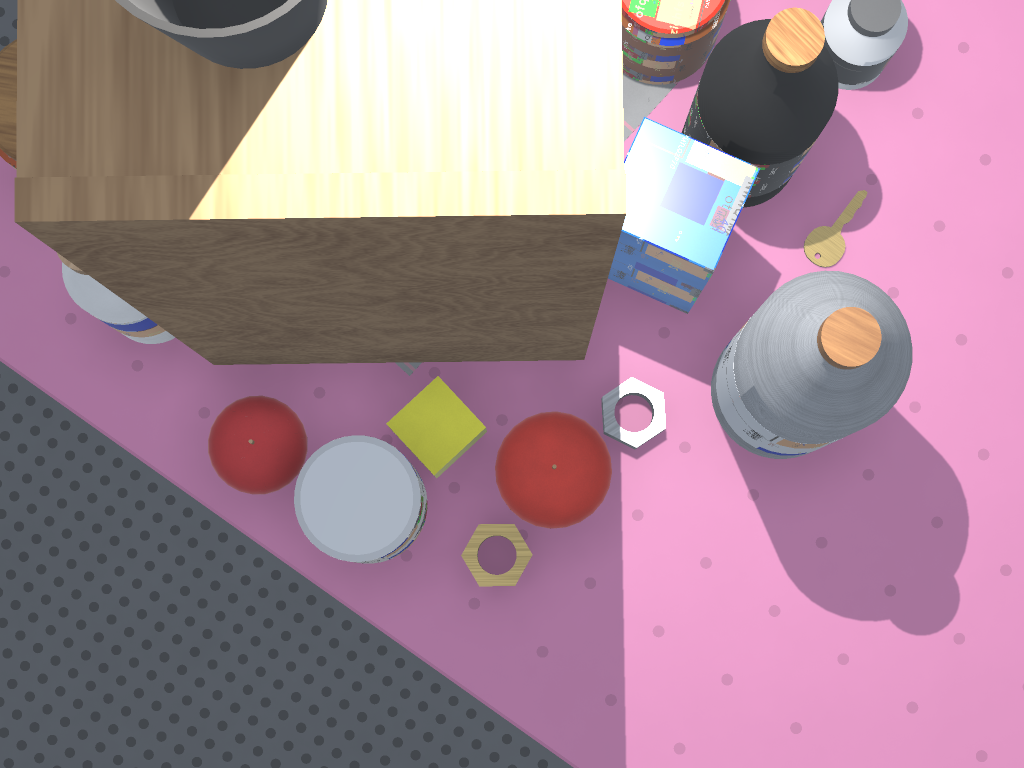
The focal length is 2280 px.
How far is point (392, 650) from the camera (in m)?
2.208
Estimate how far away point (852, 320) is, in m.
1.137
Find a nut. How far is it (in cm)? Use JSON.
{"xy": [480, 538], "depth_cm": 141.8}
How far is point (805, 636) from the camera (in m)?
1.433
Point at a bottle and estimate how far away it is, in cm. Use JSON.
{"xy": [766, 97], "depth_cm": 122.7}
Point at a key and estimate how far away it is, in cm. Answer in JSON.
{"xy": [831, 236], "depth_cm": 145.1}
